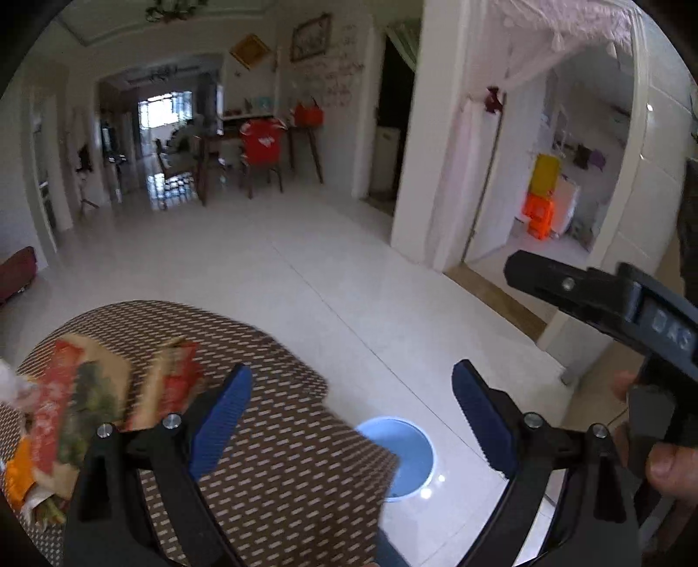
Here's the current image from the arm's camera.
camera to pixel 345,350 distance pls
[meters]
1.375 m

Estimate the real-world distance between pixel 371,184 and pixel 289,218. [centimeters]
133.5 cm

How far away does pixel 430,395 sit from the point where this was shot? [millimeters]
1191 mm

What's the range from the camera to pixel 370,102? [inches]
100.7 in

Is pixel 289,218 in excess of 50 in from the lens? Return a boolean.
True

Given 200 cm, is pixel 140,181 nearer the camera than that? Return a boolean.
False

